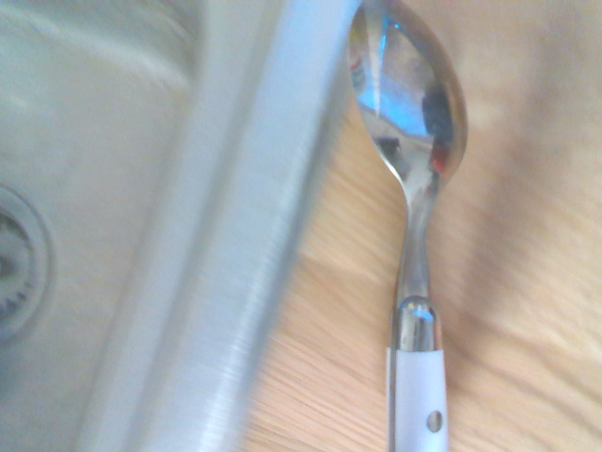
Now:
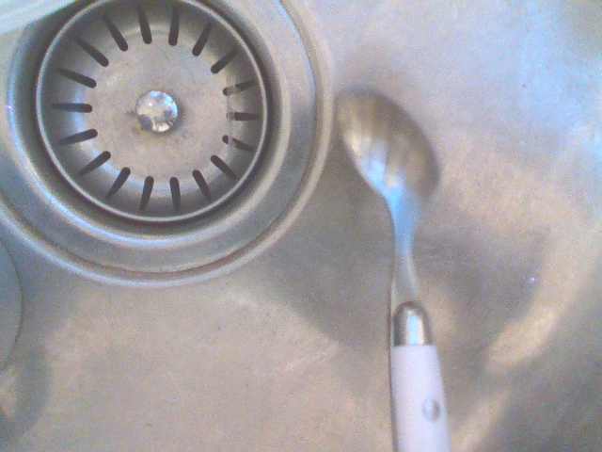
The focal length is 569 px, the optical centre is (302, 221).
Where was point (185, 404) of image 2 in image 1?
[8, 421]
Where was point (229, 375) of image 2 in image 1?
[28, 400]
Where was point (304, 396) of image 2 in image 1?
[72, 408]
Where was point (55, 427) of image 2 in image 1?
out of view
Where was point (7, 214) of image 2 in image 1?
out of view
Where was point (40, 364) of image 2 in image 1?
out of view
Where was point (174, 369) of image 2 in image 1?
out of view
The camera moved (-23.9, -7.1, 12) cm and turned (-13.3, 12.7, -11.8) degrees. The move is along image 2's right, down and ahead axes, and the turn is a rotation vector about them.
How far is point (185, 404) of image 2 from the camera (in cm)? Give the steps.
Same point in image 1: (8, 421)
Lens distortion: small
With the camera's turn undone = (8, 421) rotated by (13.3, -12.7, 11.8) degrees = (-184, 218)
Disparity in x = -184 - 185 = -369 px
Pixels from centre = -184 - 302 = -486 px
Depth = (focal length · move right - pixels from centre · move ahead) / disparity = (569 · (-23.9) - (-486) · 12) / (-369) = (-13599.1 - (-5832)) / (-369) = -7767.1 / (-369) = 21.0 cm
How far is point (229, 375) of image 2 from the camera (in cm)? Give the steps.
Same point in image 1: (28, 400)
Lens distortion: small
With the camera's turn undone = (28, 400) rotated by (13.3, -12.7, 11.8) degrees = (-157, 199)
Disparity in x = -157 - 229 = -386 px
Pixels from centre = -157 - 302 = -459 px
Depth = (focal length · move right - pixels from centre · move ahead) / disparity = (569 · (-23.9) - (-459) · 12) / (-386) = (-13599.1 - (-5508)) / (-386) = -8091.1 / (-386) = 21.0 cm
